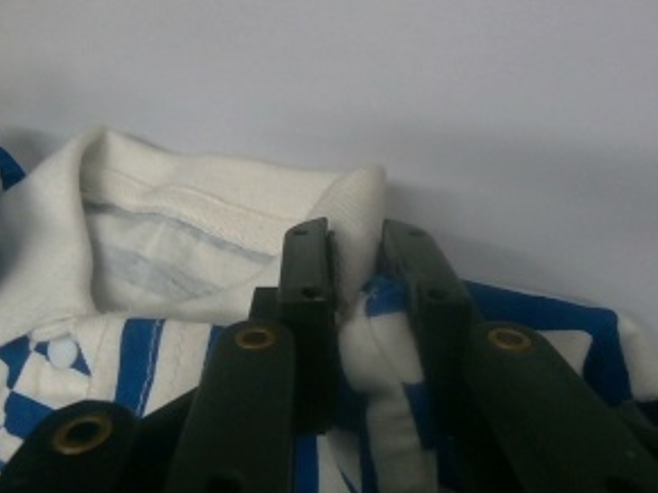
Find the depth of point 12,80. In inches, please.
Maybe 8.7 inches.
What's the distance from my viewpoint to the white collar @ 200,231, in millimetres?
Somewhere near 139 millimetres.
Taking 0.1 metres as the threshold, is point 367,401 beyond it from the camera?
no
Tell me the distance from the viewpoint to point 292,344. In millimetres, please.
Estimated at 70 millimetres.
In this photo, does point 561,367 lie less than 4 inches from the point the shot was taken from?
yes
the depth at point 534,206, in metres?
Close to 0.130 metres.
